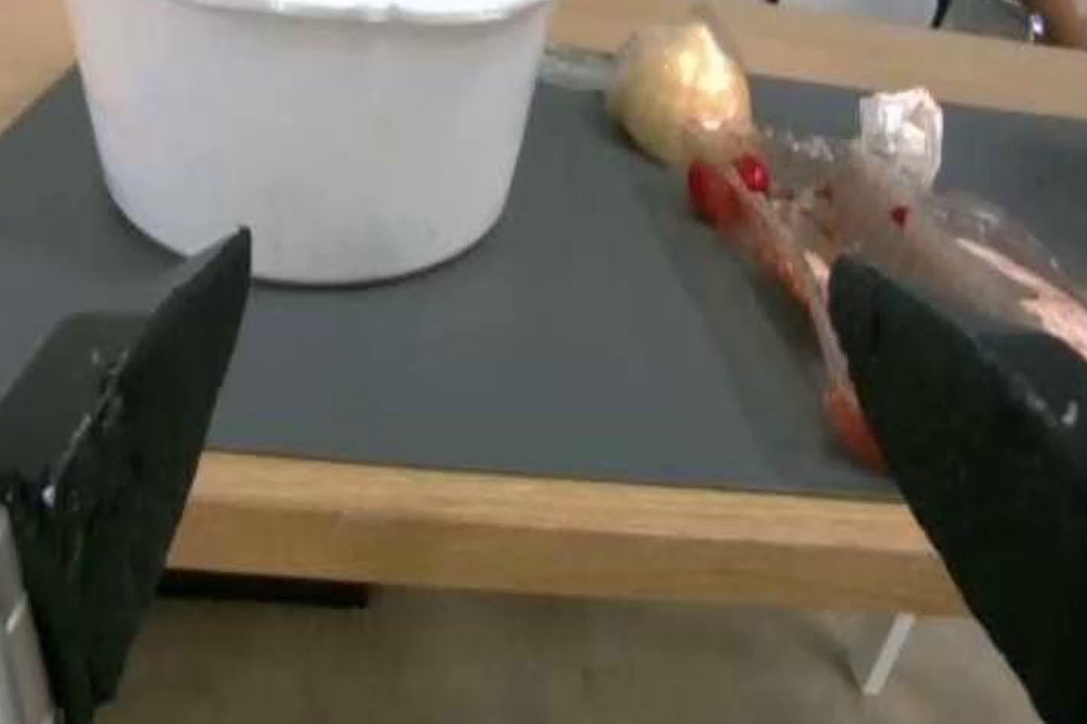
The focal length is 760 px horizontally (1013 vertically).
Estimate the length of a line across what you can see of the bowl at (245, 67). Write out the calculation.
True size: about 17.7 cm
Opposite edges: (75, 43), (530, 109)
Apparent size = sqrt((530 - 75)^2 + (109 - 43)^2) = 460 px
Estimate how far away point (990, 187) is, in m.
0.493
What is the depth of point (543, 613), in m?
1.237
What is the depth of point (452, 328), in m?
0.292
